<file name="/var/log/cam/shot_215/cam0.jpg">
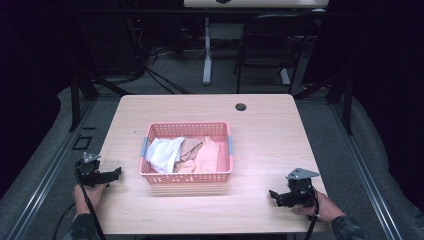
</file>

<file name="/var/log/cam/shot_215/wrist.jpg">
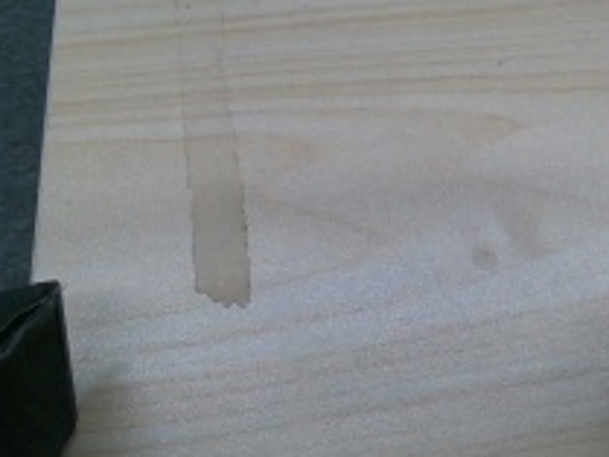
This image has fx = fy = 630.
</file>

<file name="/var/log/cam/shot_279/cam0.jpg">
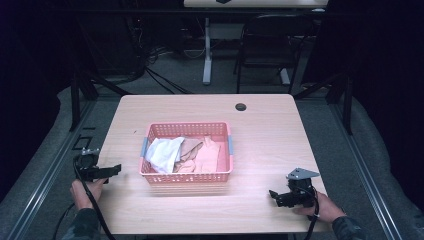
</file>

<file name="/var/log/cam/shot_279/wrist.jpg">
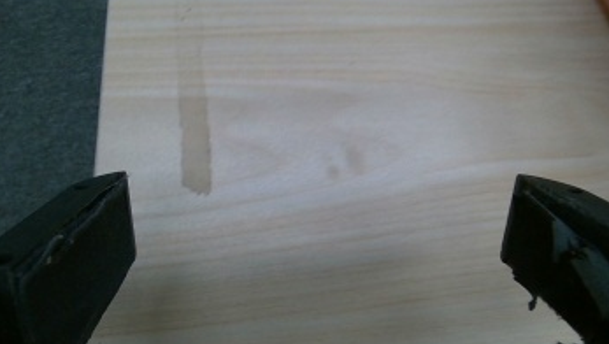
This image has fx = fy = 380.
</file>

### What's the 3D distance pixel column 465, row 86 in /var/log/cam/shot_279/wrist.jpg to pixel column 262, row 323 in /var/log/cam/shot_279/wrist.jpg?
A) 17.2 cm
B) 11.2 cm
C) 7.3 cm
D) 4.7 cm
B

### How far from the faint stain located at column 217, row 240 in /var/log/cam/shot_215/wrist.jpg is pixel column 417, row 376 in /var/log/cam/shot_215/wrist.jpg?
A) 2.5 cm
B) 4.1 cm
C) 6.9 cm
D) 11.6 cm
B

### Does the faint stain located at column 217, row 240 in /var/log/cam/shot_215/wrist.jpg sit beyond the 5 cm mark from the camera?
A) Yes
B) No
A

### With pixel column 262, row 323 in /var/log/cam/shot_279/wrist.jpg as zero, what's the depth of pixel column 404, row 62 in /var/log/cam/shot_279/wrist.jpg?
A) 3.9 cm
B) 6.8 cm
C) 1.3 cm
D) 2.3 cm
A

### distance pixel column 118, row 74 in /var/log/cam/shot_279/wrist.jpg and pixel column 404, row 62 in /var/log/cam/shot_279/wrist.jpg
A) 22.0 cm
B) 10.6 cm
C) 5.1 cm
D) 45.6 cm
B

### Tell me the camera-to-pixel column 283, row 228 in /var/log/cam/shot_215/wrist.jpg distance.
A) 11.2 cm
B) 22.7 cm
A

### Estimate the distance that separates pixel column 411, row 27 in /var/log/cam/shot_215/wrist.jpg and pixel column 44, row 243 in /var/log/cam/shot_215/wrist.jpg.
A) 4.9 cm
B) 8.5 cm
B

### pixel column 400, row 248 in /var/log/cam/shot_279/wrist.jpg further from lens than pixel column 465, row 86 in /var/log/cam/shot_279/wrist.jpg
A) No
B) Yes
A

